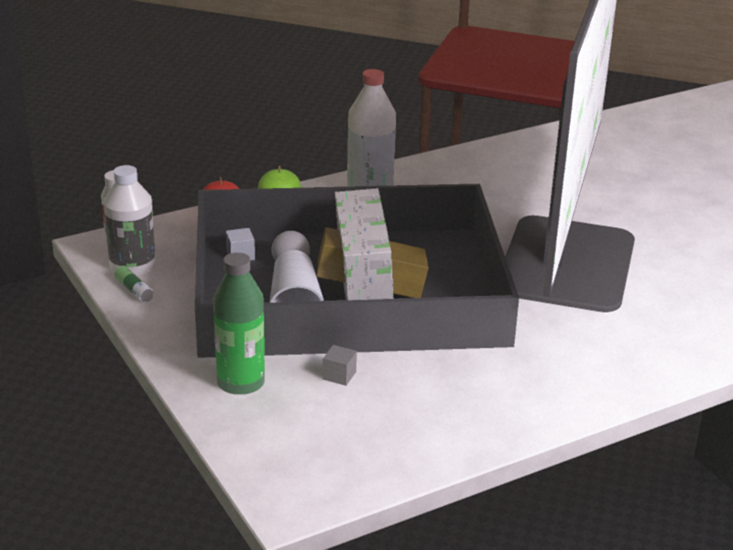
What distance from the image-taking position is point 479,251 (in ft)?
6.17

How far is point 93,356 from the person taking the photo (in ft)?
10.65

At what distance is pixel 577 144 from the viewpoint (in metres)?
1.63

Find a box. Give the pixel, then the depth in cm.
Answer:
[364, 245], 169.2 cm

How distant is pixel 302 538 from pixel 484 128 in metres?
3.12

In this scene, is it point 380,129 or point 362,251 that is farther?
point 380,129

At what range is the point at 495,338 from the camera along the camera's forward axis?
167.9cm

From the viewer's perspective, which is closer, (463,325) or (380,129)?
(463,325)

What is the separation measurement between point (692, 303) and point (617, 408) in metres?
0.27

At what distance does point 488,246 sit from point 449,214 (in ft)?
0.41

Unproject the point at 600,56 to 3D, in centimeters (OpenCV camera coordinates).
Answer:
(31.3, -29.2, 177.5)

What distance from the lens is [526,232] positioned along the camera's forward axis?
191.6 centimetres

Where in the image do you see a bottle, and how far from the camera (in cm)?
(129, 224), 176.6 cm

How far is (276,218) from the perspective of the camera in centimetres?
189.4

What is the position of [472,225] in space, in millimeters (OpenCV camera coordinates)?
(154, -71, 1930)

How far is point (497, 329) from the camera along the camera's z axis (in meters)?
1.67

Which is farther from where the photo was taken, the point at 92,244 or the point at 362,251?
the point at 92,244

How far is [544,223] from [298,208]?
36.1 cm

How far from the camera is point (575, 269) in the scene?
183.2cm
